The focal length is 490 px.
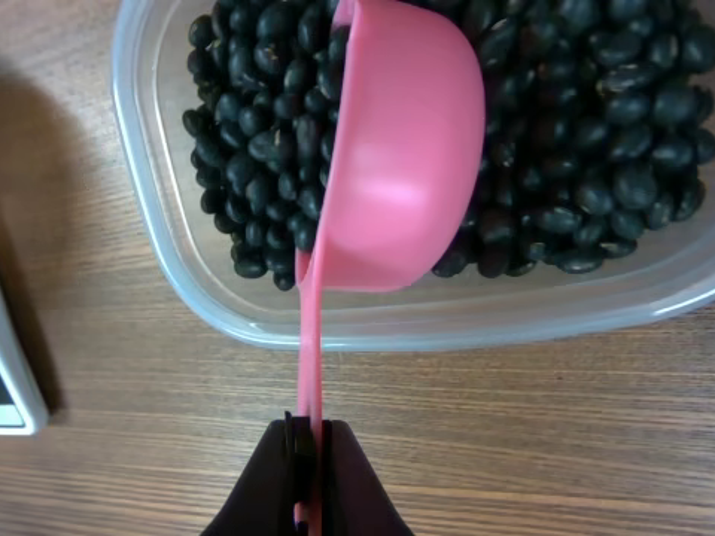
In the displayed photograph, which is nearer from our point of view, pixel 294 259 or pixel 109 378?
pixel 294 259

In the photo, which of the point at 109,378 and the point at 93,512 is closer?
the point at 109,378

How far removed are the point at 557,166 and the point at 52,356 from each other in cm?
28.5

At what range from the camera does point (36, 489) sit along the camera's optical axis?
12.18 inches

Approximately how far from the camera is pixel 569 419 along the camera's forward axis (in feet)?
0.646

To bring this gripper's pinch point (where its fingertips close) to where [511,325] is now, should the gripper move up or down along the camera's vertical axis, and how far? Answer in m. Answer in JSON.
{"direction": "up", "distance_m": 0.021}

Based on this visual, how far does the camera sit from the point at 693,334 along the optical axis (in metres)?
0.178

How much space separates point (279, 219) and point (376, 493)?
0.098 meters

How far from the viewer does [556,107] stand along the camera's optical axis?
125mm

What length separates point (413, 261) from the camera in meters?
0.116

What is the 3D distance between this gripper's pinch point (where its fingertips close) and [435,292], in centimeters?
6.4

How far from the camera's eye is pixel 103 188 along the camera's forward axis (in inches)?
9.10

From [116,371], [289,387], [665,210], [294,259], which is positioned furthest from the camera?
[116,371]

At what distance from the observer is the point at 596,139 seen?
4.79 inches

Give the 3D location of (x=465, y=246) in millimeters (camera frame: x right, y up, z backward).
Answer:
(30, 6, -138)

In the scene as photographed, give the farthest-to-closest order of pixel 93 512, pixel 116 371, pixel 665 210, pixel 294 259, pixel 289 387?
pixel 93 512, pixel 116 371, pixel 289 387, pixel 294 259, pixel 665 210

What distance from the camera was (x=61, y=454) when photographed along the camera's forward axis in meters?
0.292

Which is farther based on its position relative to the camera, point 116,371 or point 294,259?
point 116,371

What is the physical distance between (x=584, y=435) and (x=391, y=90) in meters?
0.161

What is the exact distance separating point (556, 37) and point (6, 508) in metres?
0.433

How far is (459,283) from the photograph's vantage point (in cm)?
14.1

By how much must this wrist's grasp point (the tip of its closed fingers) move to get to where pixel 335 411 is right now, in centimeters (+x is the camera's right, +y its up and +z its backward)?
(-0.1, -3.2, -13.2)

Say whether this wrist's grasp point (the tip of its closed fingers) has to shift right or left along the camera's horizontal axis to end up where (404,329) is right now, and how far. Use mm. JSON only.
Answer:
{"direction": "right", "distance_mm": 21}

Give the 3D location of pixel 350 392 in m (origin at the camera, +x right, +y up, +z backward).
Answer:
(-0.004, -0.057, -0.221)

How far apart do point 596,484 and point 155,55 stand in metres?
0.223

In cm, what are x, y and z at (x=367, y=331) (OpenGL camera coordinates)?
(0.2, -1.7, -13.0)
